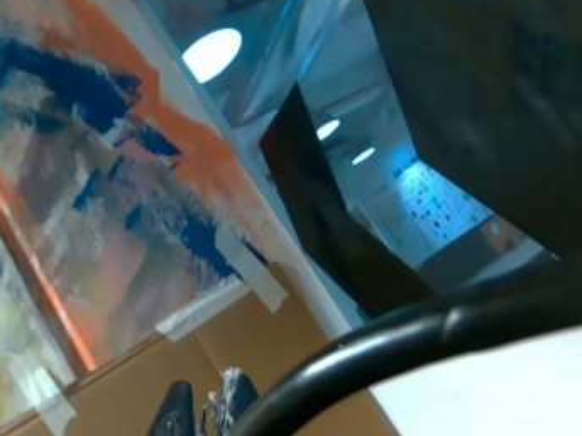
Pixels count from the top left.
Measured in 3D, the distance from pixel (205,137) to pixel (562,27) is 89.5 cm.
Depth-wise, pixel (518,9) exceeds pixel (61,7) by 20.3 cm.
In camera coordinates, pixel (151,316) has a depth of 99.0 cm.
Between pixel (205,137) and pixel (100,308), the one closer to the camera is pixel (100,308).
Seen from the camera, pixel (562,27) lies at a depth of 141.9 cm.
